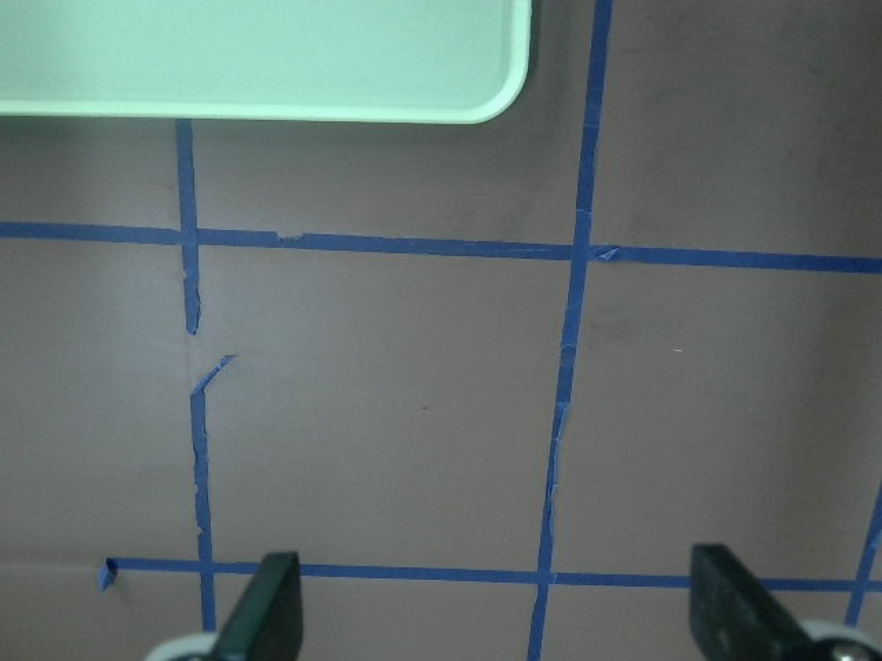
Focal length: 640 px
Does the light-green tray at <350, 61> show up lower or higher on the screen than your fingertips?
Higher.

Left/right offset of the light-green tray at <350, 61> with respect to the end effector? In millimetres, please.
Left: 68 mm.

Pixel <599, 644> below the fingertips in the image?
Yes.

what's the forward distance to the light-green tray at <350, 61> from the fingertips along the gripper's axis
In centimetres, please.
23.1 cm.

